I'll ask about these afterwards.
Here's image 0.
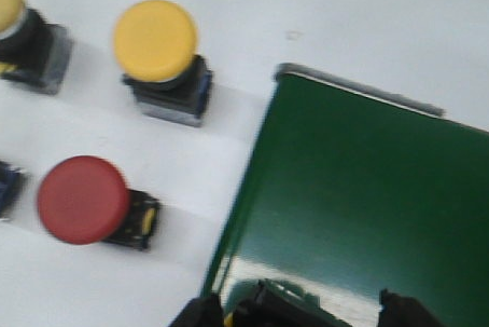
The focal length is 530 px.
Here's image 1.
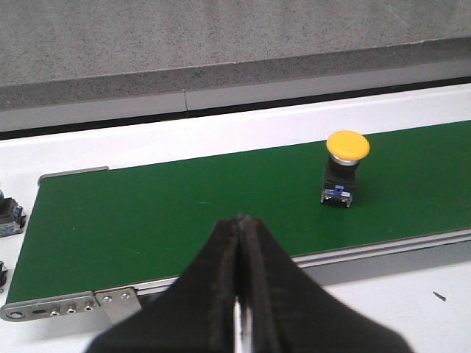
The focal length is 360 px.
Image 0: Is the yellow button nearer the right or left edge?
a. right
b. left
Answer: b.
